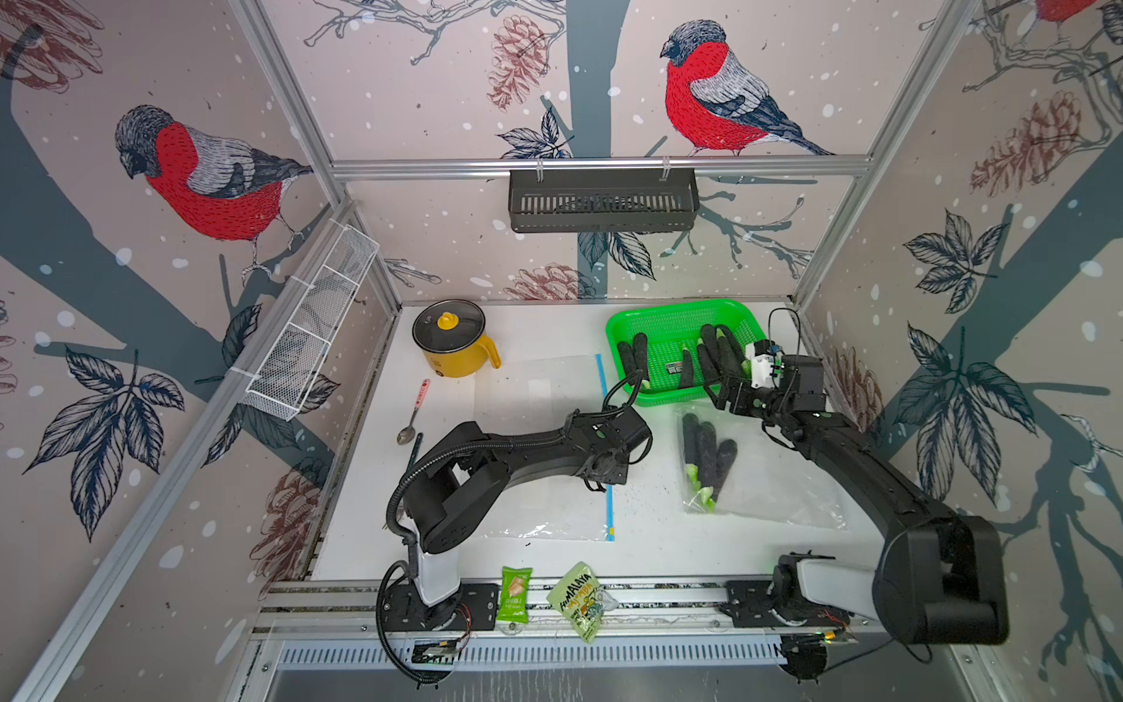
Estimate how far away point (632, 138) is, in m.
0.929
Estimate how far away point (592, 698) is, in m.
0.677
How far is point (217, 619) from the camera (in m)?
0.690
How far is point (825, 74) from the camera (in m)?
0.832
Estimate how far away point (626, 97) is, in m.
0.873
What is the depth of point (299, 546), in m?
0.862
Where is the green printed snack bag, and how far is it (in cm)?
(578, 593), 75.1 cm
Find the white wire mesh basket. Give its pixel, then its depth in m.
(292, 360), 0.828 m
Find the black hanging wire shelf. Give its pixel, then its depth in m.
(572, 202), 1.083 m
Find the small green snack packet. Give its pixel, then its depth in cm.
(514, 606), 73.5 cm
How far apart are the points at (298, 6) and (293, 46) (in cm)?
6.9
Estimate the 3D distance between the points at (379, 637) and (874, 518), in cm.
75.6
